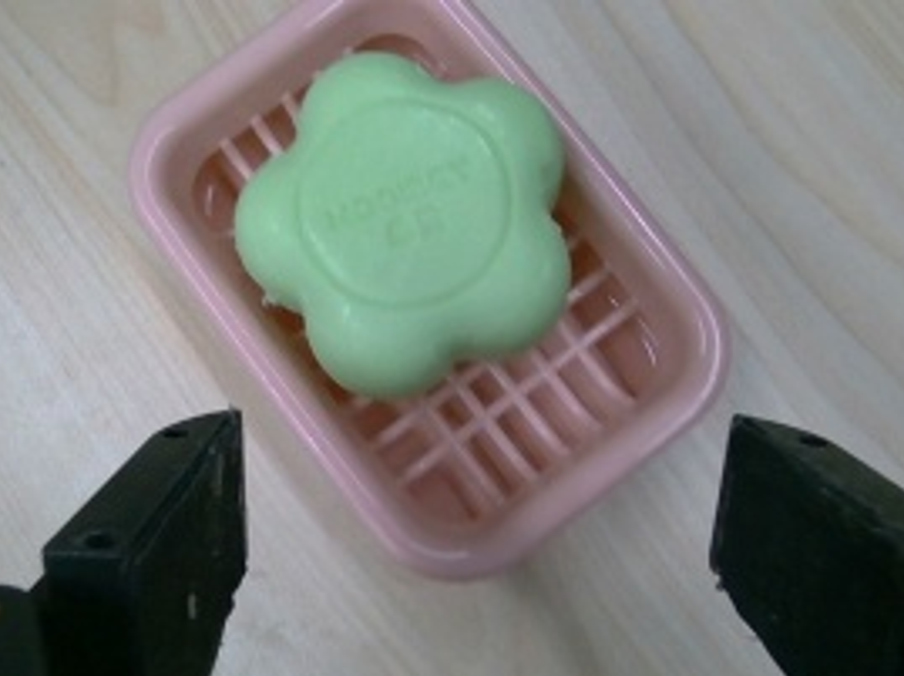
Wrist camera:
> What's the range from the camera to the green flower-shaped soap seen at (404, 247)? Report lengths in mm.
approximately 130 mm
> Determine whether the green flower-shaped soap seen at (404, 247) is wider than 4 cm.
yes
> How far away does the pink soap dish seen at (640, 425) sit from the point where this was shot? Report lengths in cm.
approximately 14.6 cm
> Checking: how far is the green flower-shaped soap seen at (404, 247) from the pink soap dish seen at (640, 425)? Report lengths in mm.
approximately 59 mm
